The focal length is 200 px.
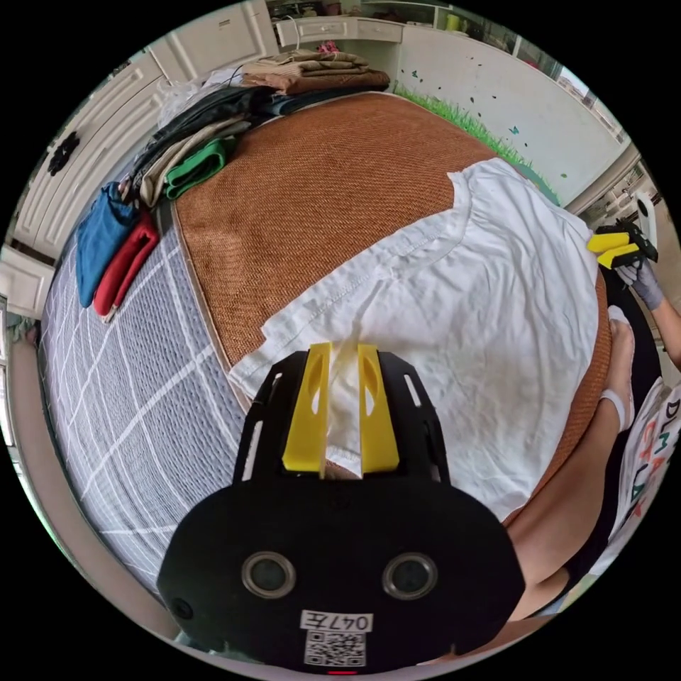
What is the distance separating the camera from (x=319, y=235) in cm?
27.7

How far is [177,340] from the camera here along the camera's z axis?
10.80 inches

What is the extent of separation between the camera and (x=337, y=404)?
23.8cm

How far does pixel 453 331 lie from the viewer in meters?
0.25

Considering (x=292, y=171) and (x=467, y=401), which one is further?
(x=292, y=171)

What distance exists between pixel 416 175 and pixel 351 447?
18.58 inches

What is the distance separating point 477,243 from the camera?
0.838 ft

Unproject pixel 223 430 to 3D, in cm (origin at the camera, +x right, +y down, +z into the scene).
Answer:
(-17.6, 12.4, 24.7)

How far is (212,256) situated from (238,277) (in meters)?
0.08

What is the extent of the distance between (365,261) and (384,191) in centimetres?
15.6

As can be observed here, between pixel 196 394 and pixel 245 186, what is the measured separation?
1.319ft

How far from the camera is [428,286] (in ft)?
0.84

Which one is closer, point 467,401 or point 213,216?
point 467,401

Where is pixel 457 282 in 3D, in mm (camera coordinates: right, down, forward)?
(166, -93, 253)

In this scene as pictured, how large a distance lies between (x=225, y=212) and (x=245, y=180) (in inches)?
3.55

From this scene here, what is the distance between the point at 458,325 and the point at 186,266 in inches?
18.22

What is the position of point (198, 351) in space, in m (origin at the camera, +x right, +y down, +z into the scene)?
(-0.231, 0.007, 0.269)

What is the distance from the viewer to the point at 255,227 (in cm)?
28.3

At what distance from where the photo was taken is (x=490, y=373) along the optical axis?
23.5 centimetres

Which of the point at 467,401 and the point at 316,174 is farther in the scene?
the point at 316,174

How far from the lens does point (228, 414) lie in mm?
250
